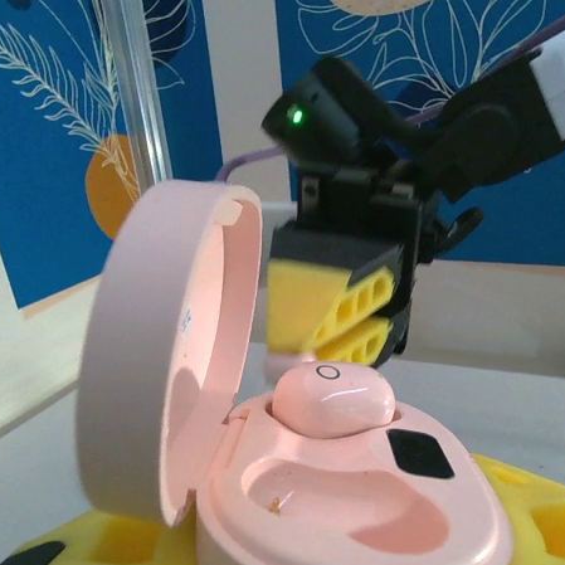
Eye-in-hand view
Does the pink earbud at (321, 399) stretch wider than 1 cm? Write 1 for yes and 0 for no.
1
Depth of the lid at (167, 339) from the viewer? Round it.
5 cm
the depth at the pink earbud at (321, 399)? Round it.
8 cm
